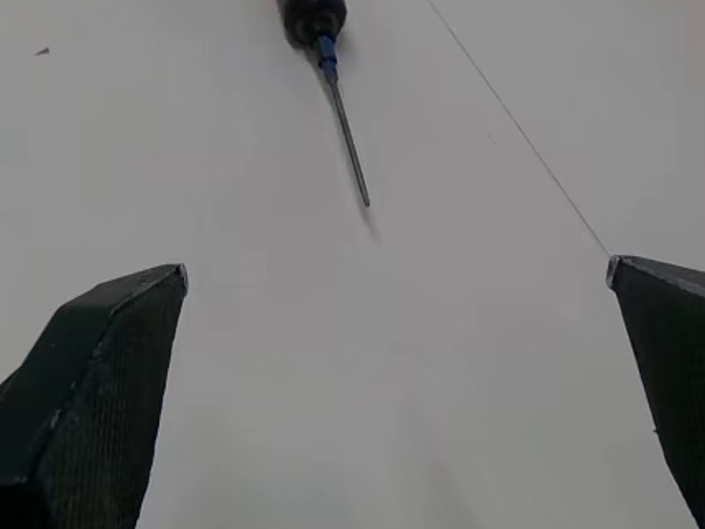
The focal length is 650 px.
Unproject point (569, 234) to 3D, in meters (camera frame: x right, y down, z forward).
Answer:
(0.111, -0.016, 0.332)

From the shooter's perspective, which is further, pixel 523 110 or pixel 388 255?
pixel 523 110

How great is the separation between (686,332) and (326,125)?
25.8cm

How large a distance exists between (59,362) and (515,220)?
28.4cm

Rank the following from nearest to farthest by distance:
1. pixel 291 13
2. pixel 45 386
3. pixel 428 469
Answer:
1. pixel 45 386
2. pixel 428 469
3. pixel 291 13

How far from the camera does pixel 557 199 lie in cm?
34.2

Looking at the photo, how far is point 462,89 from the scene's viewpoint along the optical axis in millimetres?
364

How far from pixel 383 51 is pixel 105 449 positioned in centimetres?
32.6

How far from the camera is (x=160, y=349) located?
90mm

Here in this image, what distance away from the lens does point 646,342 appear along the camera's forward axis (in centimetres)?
9.2

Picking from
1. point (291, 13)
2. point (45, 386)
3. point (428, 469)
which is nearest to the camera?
point (45, 386)

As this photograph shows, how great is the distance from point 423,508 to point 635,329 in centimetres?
16.0

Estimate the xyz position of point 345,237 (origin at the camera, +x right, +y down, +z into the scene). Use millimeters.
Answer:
(-3, -12, 292)

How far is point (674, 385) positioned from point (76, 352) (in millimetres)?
73

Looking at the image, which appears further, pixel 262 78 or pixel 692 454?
pixel 262 78

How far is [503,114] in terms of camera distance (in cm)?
36.3

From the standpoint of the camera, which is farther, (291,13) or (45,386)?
(291,13)

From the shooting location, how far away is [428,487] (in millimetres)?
239

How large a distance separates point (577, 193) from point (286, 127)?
0.526 feet

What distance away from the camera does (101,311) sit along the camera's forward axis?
7.5 cm

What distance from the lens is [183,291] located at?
4.03 inches

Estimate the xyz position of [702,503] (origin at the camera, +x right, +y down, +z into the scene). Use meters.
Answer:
(0.041, 0.028, 0.079)

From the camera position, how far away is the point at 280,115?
31.6cm
